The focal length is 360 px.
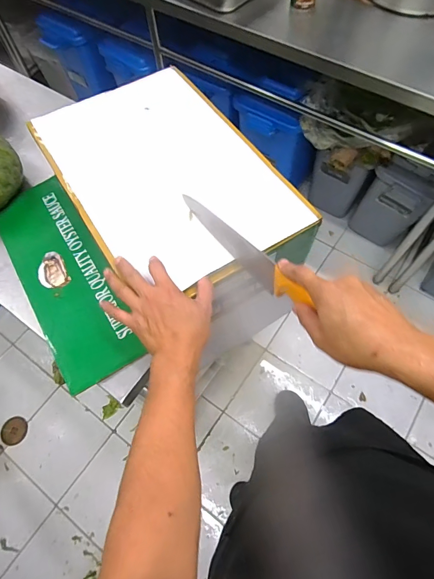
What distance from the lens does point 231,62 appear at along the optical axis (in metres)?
1.395

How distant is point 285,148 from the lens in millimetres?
1453

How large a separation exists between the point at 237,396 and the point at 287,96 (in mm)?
1169

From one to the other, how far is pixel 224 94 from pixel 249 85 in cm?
14.7

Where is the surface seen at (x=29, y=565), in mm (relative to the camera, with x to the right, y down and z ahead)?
(-654, 963, 1240)

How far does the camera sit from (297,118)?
1.298 m

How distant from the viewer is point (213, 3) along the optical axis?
3.564 feet

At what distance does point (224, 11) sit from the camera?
1095 mm

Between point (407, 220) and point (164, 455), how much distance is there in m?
1.506

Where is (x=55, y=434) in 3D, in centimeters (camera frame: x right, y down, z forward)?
(-64.8, 58.3, 143.1)

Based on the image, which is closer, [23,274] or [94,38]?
[23,274]

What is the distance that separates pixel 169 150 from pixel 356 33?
938mm

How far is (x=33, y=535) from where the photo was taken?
1.285 m

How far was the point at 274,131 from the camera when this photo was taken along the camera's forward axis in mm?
1389

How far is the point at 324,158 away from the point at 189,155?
3.405 ft

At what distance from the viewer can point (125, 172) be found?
25.30 inches

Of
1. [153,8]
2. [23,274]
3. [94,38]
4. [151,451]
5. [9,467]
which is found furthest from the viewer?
[94,38]

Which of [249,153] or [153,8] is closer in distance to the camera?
[249,153]

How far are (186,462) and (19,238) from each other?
0.610m

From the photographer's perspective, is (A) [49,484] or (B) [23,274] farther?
(A) [49,484]

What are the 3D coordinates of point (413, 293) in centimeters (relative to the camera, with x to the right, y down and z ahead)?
(90.9, 1.9, 165.0)

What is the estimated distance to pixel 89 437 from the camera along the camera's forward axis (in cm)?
141.0

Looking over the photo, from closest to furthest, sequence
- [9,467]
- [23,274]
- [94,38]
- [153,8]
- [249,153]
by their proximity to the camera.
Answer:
[249,153] → [23,274] → [153,8] → [9,467] → [94,38]
